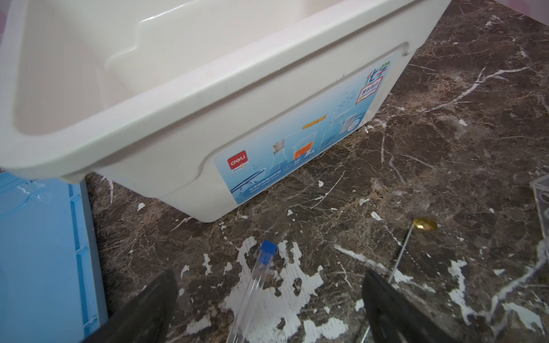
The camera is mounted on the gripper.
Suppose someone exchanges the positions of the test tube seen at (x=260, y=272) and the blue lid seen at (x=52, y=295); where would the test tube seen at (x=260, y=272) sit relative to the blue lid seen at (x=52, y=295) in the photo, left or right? Left.
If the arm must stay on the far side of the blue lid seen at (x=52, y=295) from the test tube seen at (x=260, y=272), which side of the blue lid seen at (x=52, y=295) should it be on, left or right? Left.
